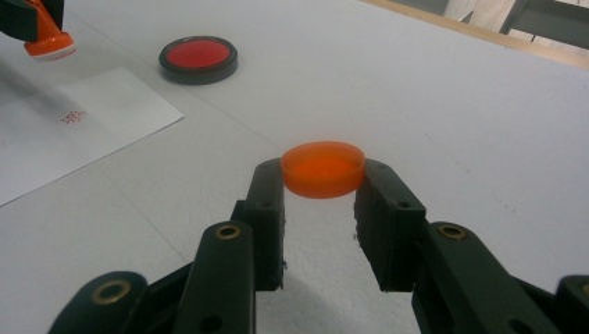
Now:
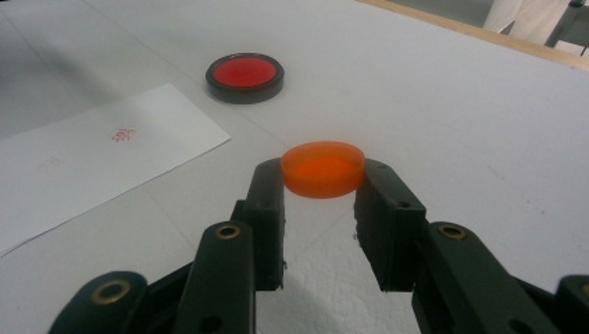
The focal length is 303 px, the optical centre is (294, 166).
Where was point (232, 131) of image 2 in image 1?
[186, 110]
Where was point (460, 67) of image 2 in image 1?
[408, 47]
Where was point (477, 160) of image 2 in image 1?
[416, 129]
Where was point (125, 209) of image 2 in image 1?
[76, 186]
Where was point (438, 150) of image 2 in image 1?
[382, 122]
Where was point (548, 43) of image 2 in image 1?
[502, 31]
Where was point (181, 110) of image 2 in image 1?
[134, 92]
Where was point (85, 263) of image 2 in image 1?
[34, 238]
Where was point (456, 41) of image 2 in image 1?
[405, 23]
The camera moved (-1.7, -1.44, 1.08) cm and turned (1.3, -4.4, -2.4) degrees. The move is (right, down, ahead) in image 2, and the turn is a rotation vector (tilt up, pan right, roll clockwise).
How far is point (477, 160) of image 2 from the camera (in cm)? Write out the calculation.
Match in image 1: (416, 129)
Lens distortion: small
Without the rotation = (416, 129) rotated by (-1.3, 4.4, 2.4) degrees = (445, 141)
Shift in x = 445 - 477 = -32 px
Pixels from centre = 445 - 294 = 151 px
Depth = (focal length * move right - pixels from centre * move ahead) / shift = (303 * (-1.7) - 151 * 1.08) / (-32) = (-515.1 - 163.08) / (-32) = -678.18 / (-32) = 21.2 cm
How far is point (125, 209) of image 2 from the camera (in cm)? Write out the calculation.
Match in image 1: (76, 186)
Lens distortion: small
Without the rotation = (76, 186) rotated by (-1.3, 4.4, 2.4) degrees = (109, 184)
Shift in y = 184 - 209 = -25 px
Pixels from centre = 184 - 166 = 18 px
Depth = (focal length * move down - pixels from centre * move ahead) / shift = (303 * (-1.44) - 18 * 1.08) / (-25) = (-436.32 - 19.44) / (-25) = -455.76 / (-25) = 18.2 cm
